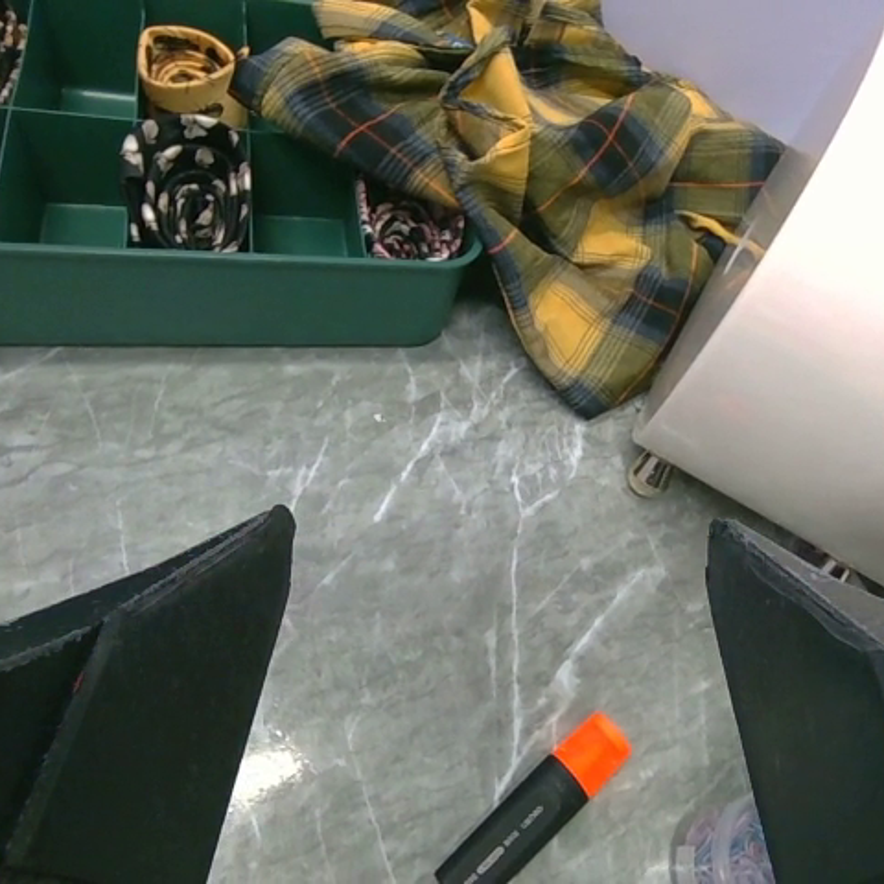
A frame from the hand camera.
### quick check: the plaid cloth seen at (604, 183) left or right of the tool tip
It's right for the plaid cloth seen at (604, 183).

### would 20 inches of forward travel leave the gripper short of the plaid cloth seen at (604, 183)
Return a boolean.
False

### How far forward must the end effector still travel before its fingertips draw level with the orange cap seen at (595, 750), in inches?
It's 1.1 inches.

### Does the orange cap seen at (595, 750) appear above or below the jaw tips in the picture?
The orange cap seen at (595, 750) appears below the jaw tips in the picture.

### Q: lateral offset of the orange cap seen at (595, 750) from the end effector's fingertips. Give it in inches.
From here, 1.5 inches right.

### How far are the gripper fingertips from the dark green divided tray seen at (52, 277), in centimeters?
About 30.5 centimeters.

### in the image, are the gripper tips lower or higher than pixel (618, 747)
The gripper tips are higher in the image.

